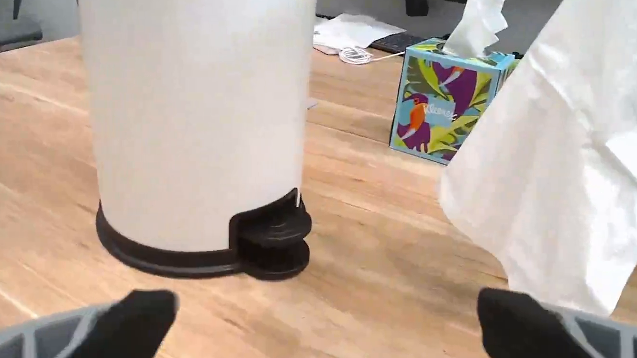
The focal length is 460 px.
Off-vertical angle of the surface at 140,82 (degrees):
1
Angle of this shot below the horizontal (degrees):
28
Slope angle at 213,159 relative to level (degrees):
89
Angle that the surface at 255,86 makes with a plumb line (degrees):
1
